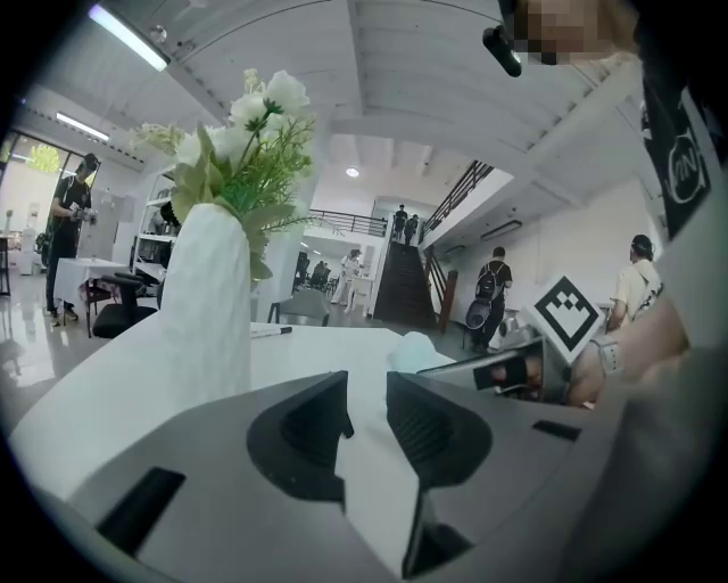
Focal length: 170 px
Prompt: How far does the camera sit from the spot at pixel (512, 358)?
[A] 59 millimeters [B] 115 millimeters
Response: B

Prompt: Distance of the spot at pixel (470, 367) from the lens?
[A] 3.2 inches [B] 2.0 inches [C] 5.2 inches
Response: C

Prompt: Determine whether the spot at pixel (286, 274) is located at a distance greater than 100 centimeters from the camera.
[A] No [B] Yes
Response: B

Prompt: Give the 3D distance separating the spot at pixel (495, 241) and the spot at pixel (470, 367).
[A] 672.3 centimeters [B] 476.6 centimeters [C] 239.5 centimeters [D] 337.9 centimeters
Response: B

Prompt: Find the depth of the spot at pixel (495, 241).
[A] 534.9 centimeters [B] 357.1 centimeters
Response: B

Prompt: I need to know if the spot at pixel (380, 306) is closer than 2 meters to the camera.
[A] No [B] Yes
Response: A

